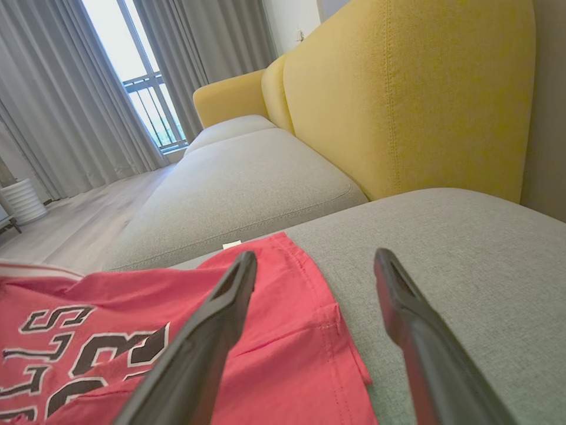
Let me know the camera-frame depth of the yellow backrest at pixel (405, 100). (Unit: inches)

18.6

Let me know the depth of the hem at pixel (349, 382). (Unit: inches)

6.3

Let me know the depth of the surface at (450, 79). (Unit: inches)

18.0

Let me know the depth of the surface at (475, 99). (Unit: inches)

18.5

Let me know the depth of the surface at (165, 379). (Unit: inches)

2.6

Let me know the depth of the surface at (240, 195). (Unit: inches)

24.7

